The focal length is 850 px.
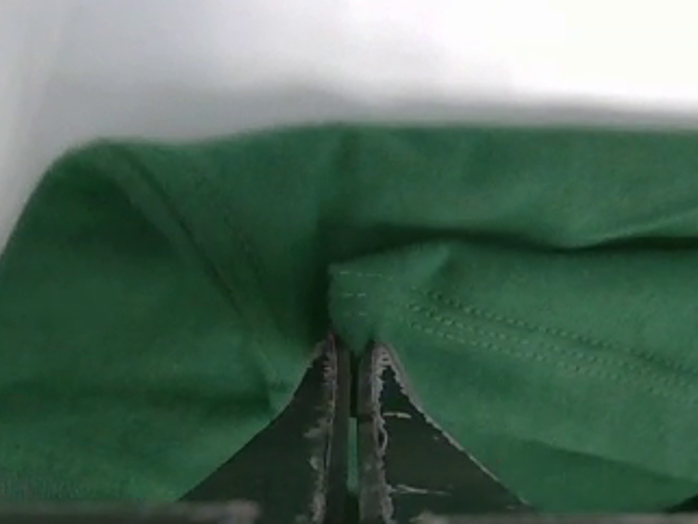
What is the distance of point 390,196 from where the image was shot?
0.498 ft

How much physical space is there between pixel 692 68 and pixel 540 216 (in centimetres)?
4.2

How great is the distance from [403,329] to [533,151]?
4.0 cm

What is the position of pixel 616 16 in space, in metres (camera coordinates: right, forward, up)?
(0.049, 0.155, 0.045)

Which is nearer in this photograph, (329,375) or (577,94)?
(329,375)

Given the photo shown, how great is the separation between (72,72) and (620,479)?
13.7 cm

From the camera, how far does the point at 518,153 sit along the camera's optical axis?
6.05 inches

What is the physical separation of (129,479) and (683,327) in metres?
0.113

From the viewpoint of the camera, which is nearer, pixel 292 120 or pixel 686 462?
pixel 292 120

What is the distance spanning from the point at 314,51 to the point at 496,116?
36mm

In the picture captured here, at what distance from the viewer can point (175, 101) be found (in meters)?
0.151

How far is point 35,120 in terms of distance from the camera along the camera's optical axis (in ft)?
0.488

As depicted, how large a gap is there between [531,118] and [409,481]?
92mm

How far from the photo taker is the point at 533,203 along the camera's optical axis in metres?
0.155

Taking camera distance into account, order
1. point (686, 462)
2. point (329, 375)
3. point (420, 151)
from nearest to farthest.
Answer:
point (329, 375), point (420, 151), point (686, 462)

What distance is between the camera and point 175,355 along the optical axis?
0.160m

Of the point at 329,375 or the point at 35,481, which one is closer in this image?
the point at 329,375

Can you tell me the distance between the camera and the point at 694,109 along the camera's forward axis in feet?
0.536

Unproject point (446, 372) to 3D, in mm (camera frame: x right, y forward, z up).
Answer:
(19, 162, -21)

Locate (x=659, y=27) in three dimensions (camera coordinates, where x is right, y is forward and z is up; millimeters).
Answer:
(58, 157, 44)

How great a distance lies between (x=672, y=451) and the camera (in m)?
0.175

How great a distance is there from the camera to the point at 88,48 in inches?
5.73

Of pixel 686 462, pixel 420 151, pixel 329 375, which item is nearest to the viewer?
pixel 329 375
